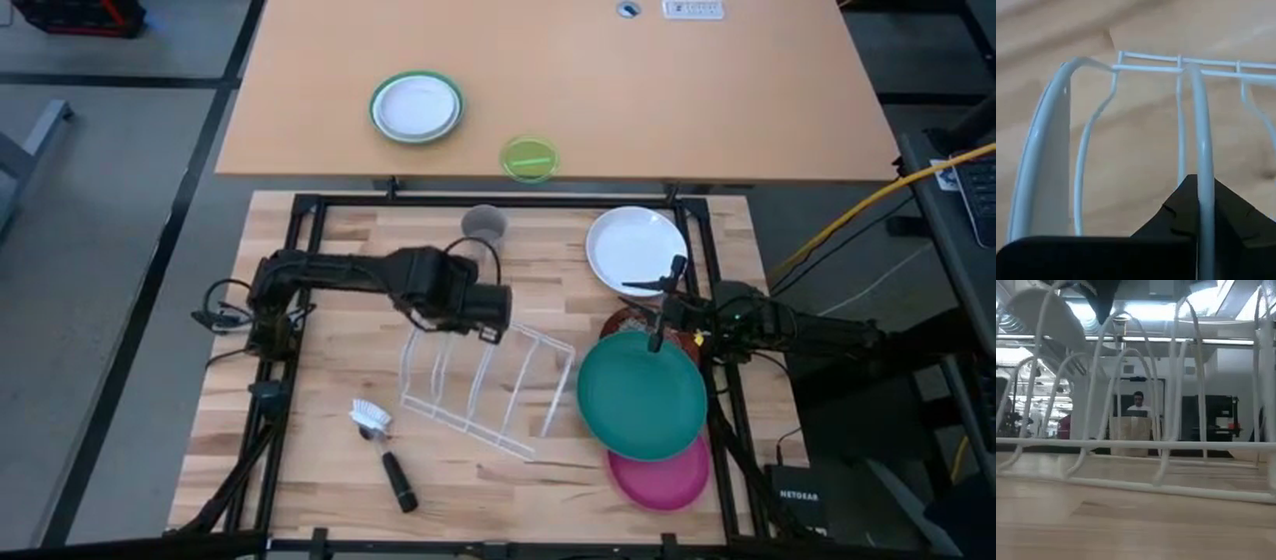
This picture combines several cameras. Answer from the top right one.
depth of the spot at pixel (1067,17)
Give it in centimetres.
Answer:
The spot at pixel (1067,17) sits about 32.0 cm away.
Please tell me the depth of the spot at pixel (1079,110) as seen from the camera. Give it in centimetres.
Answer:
It's 32.7 cm away.
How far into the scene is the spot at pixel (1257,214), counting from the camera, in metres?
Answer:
I'd estimate 0.065 m.
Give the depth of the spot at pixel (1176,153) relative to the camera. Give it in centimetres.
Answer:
The camera is 31.5 cm from the spot at pixel (1176,153).
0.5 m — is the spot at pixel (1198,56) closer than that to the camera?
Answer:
Yes
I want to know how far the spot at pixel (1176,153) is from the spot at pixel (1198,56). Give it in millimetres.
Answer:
I'd say 123 mm.
